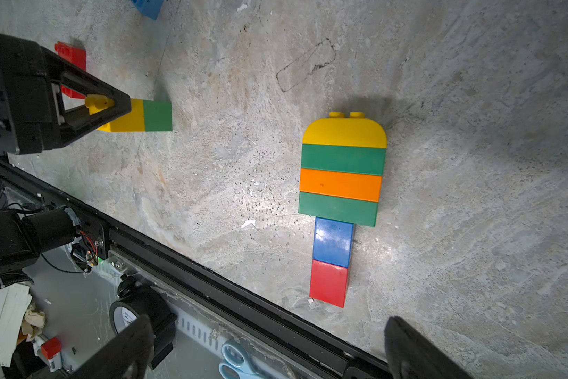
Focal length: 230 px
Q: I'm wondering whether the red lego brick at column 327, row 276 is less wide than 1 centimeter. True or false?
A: false
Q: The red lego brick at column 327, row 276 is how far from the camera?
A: about 21.2 centimeters
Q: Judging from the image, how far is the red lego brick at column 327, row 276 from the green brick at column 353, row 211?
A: about 6.2 centimeters
